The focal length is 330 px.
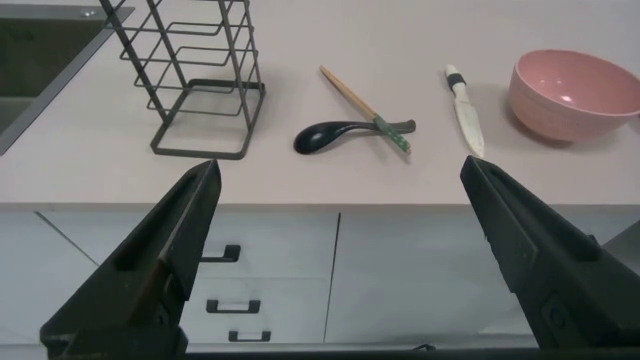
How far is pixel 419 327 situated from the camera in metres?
0.867

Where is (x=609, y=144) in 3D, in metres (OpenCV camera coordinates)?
(0.399, -0.054, 0.440)

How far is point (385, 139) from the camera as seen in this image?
42.3 cm

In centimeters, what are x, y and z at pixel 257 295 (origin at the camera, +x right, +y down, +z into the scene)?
(-11.1, 20.8, 61.3)

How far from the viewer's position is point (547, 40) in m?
0.653

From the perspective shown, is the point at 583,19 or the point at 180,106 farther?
the point at 583,19

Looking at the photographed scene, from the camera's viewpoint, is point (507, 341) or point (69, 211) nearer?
point (69, 211)

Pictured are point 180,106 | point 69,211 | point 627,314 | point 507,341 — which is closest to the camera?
point 627,314

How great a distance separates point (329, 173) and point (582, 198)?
0.294 metres

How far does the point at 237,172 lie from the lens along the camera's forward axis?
1.239ft

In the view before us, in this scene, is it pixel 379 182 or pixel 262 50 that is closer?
pixel 379 182

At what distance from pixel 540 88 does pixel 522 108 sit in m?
0.096

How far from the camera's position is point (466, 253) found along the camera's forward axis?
0.500m

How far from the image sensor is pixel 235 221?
1.311 feet

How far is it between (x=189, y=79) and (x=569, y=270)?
1.708ft

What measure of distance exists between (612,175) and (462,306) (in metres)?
0.435

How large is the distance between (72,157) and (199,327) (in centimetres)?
53.0

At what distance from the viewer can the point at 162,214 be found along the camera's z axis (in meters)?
0.095

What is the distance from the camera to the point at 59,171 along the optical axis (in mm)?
375

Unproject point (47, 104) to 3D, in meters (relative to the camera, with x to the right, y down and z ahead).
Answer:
(-0.378, -0.112, 0.458)

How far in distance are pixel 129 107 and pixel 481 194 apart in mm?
479

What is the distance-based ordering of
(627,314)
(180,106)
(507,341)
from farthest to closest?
1. (507,341)
2. (180,106)
3. (627,314)

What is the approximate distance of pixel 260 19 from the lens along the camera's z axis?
646mm
